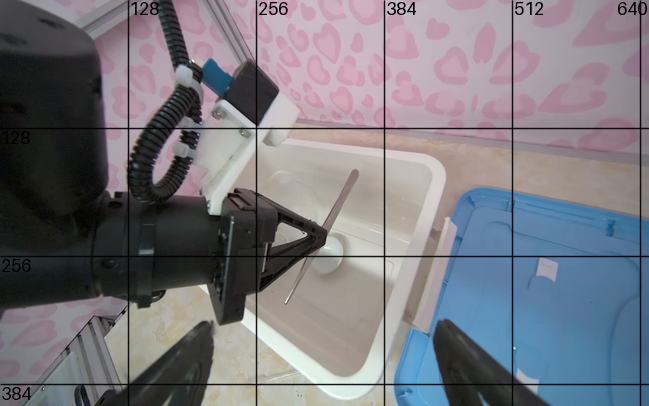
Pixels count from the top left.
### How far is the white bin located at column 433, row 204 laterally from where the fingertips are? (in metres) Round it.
Right by 0.11 metres

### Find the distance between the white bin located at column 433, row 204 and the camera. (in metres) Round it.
Approximately 0.22 metres

